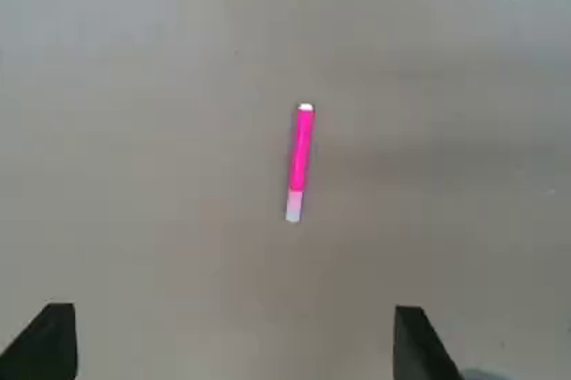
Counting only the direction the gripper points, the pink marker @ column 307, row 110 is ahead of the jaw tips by 0.44m.
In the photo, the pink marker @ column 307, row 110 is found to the right of the gripper.
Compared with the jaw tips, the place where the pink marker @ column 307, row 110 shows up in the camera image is higher.
